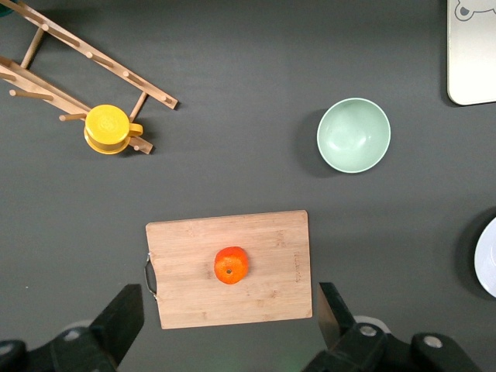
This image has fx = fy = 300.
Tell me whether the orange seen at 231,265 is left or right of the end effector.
Left
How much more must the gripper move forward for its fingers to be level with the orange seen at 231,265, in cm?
39.3 centimeters
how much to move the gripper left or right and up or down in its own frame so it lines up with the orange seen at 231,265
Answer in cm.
2.6 centimeters left and 11.6 centimeters down
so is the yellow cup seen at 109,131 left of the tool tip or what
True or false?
True
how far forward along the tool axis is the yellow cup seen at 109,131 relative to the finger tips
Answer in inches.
13.0 inches
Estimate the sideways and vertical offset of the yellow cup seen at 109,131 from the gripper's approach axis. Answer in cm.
21.8 centimeters left and 12.7 centimeters up
